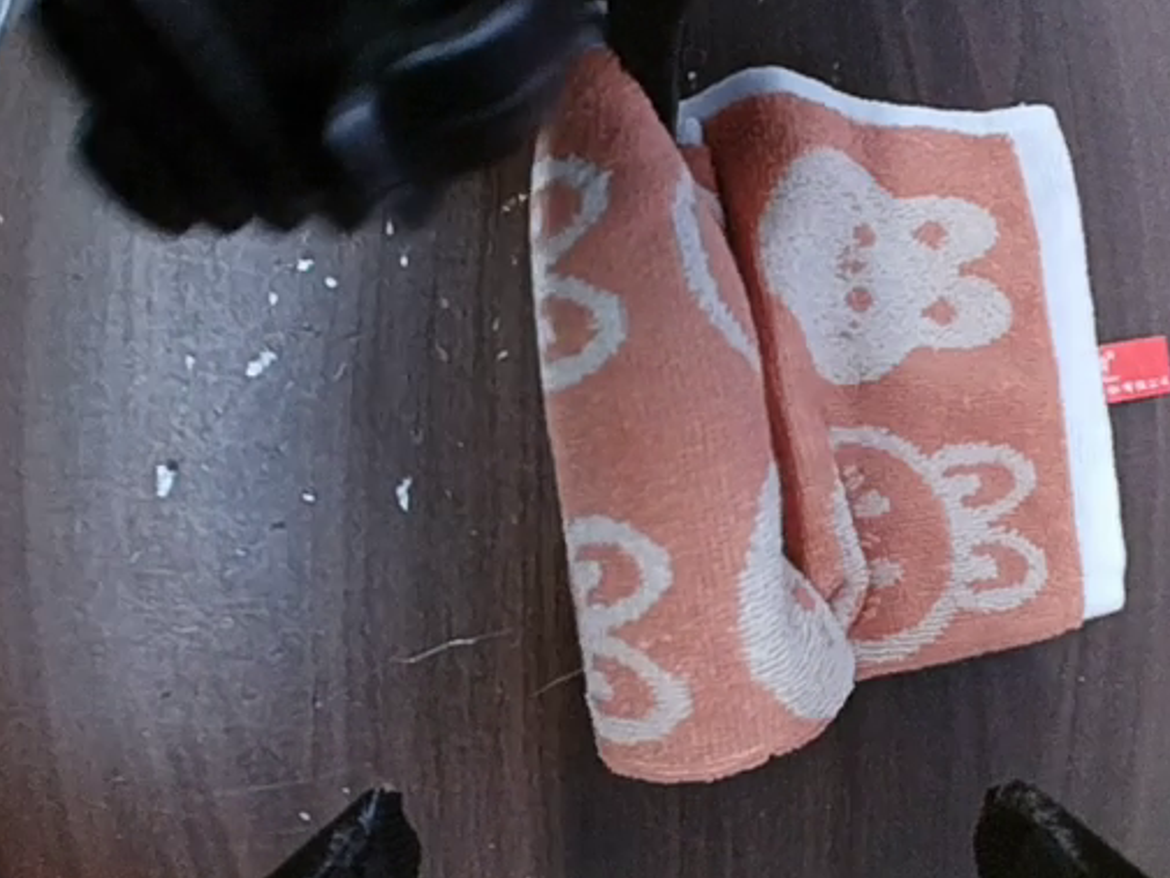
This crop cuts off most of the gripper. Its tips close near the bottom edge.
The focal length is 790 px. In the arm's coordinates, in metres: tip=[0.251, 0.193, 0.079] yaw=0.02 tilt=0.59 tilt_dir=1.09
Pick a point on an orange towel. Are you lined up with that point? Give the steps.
Orange towel: pixel (828, 420)
Spot straight below the gripper: (651, 773)
Error right in the image: about 0.044 m
Error up in the image: about 0.059 m
Image right, in the arm's axes = (cos(yaw), sin(yaw)) = (cos(0.02), sin(0.02)) = (1.000, 0.020)
Image up, in the arm's axes = (-sin(yaw), cos(yaw)) = (-0.020, 1.000)
Move = error right * image right + error up * image up = 0.044 * (1.000, 0.020) + 0.059 * (-0.020, 1.000) = (0.043, 0.060) m
New position = tip + move = (0.251, 0.193) + (0.043, 0.060) = (0.294, 0.253) m
Length of the move = sqrt(0.043^2 + 0.060^2) = 0.074 m
Lined up (within 0.02 m)? 0.074 >= 0.02, so no
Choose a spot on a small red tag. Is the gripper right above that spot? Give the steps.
Small red tag: pixel (1136, 374)
Spot straight below the gripper: (651, 773)
Error right in the image: about 0.153 m
Error up in the image: about 0.074 m
Image right, in the arm's axes = (cos(yaw), sin(yaw)) = (cos(0.02), sin(0.02)) = (1.000, 0.020)
Image up, in the arm's axes = (-sin(yaw), cos(yaw)) = (-0.020, 1.000)
Move = error right * image right + error up * image up = 0.153 * (1.000, 0.020) + 0.074 * (-0.020, 1.000) = (0.152, 0.077) m
New position = tip + move = (0.251, 0.193) + (0.152, 0.077) = (0.403, 0.270) m
Length of the move = sqrt(0.152^2 + 0.077^2) = 0.170 m
Lined up (within 0.02 m)? 0.170 >= 0.02, so no
